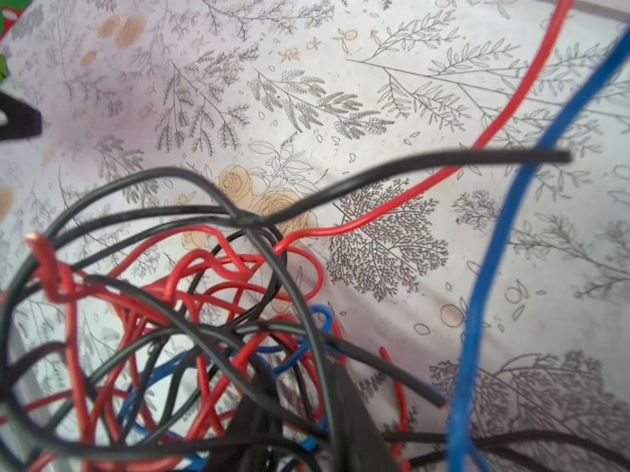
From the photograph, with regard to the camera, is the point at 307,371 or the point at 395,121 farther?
the point at 395,121

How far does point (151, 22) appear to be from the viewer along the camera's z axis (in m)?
0.242

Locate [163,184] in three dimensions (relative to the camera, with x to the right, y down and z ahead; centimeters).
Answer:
(-11.0, -3.5, 18.5)

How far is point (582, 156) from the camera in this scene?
0.403 ft

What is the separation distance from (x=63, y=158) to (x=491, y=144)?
0.328 meters

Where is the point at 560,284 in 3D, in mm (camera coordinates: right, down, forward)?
(99, 19, 113)

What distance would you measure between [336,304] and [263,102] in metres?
0.136

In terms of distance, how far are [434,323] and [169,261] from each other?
15.5cm

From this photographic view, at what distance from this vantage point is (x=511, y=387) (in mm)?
109

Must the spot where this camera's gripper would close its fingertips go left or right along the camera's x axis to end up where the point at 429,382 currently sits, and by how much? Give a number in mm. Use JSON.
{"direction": "right", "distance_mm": 54}

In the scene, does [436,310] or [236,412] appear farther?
[436,310]

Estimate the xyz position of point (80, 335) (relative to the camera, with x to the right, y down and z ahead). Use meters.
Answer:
(-0.158, 0.063, 0.171)

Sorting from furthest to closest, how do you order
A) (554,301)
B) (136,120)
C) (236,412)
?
(136,120) → (554,301) → (236,412)

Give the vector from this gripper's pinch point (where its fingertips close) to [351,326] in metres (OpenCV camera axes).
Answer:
(0.023, -0.007, 0.034)

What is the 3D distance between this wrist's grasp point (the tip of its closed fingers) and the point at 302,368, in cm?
3.5

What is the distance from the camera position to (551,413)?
0.343 feet

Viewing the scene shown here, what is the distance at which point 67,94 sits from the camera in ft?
0.824

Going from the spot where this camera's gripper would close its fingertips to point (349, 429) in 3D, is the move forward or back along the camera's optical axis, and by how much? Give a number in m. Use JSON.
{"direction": "back", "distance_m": 0.028}

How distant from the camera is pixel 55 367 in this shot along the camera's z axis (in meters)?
0.170

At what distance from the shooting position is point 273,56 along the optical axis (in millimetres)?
188

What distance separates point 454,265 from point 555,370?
0.049m

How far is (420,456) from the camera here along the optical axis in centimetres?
11.1

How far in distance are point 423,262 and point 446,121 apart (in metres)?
0.072

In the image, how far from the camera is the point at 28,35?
311 mm

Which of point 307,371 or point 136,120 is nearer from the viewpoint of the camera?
point 307,371

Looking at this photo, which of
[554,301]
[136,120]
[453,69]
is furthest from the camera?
[136,120]

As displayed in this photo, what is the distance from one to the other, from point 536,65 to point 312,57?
12.5 cm
